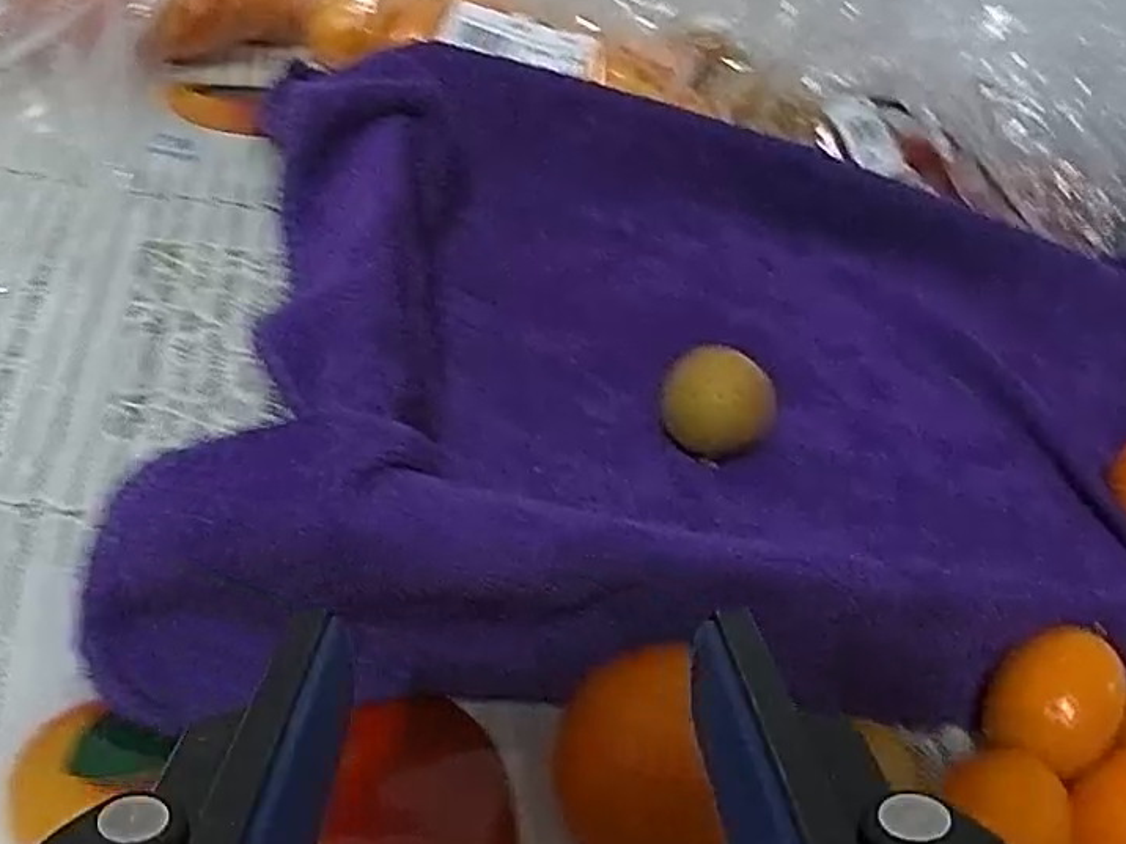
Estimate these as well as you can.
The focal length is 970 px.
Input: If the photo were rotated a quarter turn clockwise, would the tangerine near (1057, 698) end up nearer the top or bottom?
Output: Bottom
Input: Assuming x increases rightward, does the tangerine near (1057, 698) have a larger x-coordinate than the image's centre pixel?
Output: Yes
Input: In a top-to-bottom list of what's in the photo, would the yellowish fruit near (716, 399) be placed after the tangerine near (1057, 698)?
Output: No
